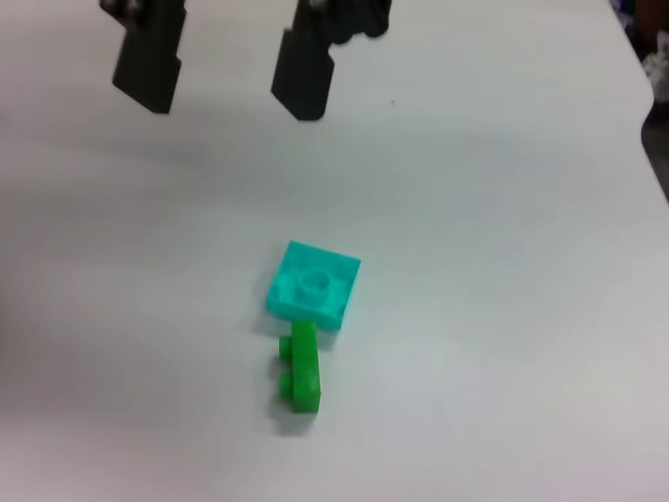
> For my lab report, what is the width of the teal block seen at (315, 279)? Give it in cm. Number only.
3.0
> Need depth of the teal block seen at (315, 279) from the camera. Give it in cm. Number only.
26.0
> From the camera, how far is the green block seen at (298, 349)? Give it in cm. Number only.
23.0
